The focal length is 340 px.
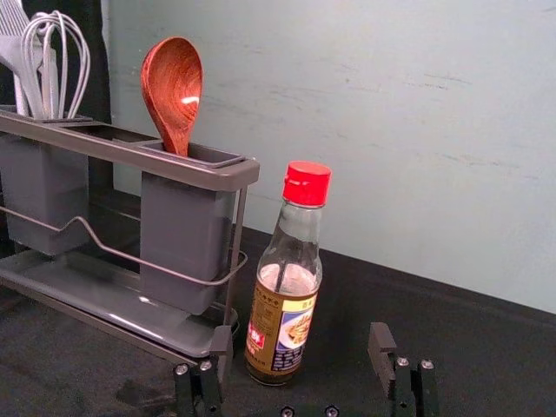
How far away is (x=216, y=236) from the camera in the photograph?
246mm

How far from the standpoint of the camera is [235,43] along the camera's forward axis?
0.756 metres

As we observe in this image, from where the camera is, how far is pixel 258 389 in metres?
0.266

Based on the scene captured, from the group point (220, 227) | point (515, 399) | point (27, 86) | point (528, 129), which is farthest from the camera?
point (528, 129)

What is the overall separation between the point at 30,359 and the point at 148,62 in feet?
0.767

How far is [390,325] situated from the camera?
14.45 inches

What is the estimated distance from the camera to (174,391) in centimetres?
24.9

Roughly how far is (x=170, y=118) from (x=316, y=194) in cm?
12.5

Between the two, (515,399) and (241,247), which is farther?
(241,247)

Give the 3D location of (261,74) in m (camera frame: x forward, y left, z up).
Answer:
(0.760, 0.036, 0.301)

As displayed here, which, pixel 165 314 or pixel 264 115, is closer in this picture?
pixel 165 314

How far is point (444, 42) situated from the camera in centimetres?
64.0

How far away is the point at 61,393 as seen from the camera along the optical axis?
0.769 ft

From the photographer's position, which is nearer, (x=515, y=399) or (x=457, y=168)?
(x=515, y=399)

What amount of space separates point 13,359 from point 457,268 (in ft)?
2.549

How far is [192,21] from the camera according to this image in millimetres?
770

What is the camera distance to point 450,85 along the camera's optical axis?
657mm

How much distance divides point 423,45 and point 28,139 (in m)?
0.665

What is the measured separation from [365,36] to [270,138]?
288mm

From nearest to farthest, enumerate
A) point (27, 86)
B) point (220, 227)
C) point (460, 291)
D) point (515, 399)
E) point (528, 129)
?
1. point (220, 227)
2. point (27, 86)
3. point (515, 399)
4. point (460, 291)
5. point (528, 129)

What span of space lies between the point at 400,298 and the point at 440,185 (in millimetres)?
388

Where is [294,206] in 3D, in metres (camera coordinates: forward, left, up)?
(0.220, -0.011, 0.002)

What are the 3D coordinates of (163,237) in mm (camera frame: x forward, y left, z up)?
(248, 83, -20)
